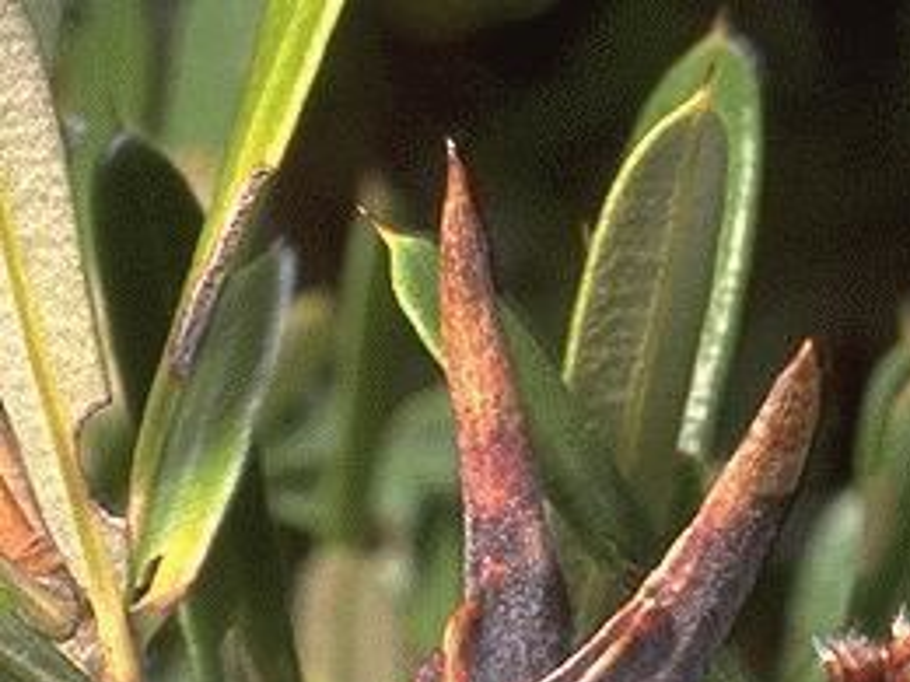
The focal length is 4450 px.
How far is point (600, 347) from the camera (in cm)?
21.3
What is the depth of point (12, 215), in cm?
19.8
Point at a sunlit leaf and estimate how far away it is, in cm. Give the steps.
Position in the image: (736, 211)
Edge pixels: (708, 456), (722, 22)
Apparent size = sqrt((722 - 708)^2 + (456 - 22)^2) = 434 px
True size ≈ 2.3 cm
Distance = focal length * true size / apparent size = 4450 * 2.3 / 434 = 23.6 cm
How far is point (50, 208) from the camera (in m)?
0.198
